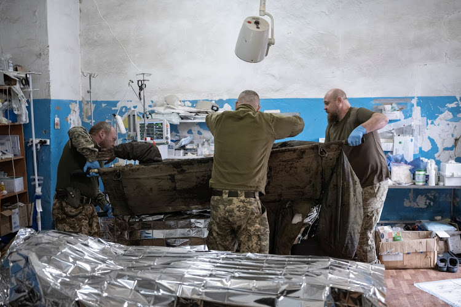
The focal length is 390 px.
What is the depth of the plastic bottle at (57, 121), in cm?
461.3
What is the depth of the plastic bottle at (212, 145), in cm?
495.7
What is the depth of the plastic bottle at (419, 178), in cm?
450.8
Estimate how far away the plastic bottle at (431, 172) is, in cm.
449.2
